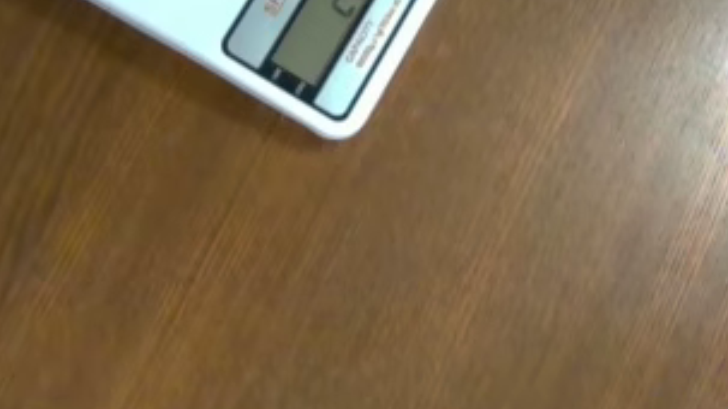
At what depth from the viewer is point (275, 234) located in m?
0.309

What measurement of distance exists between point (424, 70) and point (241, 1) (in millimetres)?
79

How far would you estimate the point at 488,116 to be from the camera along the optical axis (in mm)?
321

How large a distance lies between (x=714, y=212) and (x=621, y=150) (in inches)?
1.83

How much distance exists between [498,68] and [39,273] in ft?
0.660

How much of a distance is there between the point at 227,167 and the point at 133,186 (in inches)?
1.48

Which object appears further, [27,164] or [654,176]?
[654,176]

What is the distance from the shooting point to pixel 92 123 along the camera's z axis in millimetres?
308

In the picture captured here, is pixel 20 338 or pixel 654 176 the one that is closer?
pixel 20 338

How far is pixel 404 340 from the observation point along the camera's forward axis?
309mm

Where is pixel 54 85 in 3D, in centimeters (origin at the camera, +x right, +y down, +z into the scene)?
(-12.5, -4.8, 30.9)

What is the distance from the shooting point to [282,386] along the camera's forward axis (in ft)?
0.995

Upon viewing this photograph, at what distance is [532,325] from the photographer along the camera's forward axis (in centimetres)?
31.4

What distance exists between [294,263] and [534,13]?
14.5cm

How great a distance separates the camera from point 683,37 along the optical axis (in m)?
0.333

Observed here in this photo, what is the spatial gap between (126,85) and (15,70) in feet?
0.147

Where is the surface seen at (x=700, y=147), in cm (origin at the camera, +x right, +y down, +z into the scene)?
(14.0, -2.4, 32.8)

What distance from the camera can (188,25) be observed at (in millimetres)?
292

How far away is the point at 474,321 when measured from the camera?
31.2 centimetres

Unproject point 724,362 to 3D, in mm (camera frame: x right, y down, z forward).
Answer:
(145, 63, 319)
